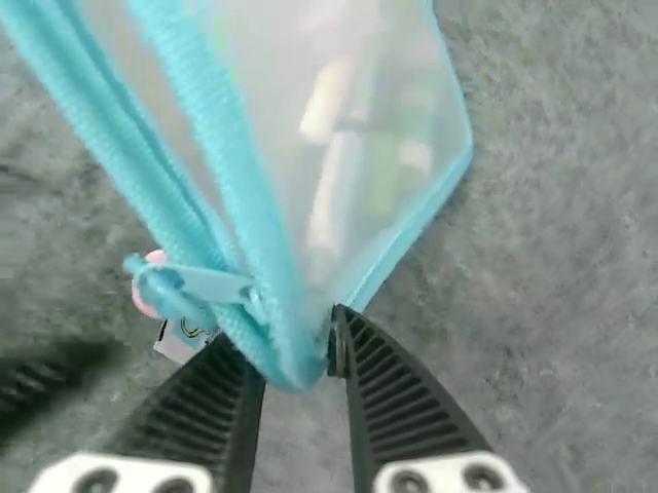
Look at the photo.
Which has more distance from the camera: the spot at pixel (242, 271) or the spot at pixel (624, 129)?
The spot at pixel (624, 129).
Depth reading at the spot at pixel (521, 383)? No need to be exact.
Around 258 mm.
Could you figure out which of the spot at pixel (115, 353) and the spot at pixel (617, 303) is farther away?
The spot at pixel (617, 303).
